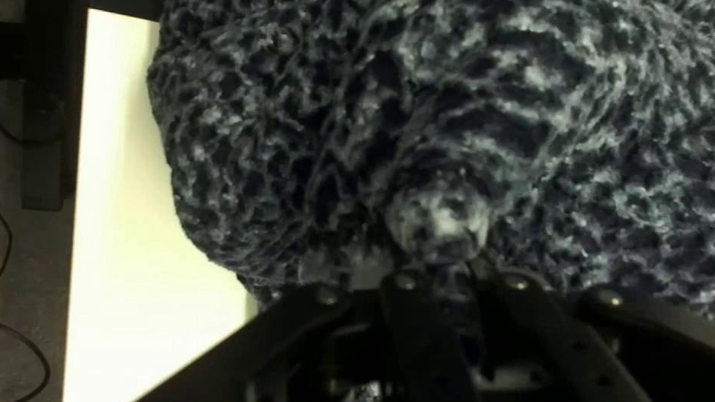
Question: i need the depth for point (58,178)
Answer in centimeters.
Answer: 105.9cm

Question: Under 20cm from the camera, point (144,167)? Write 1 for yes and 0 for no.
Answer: 0

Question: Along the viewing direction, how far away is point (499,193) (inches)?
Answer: 5.7in

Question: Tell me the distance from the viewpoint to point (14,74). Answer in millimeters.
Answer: 816mm

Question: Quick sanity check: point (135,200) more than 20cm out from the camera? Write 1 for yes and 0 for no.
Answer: 1

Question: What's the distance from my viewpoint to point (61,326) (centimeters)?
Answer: 118.3cm

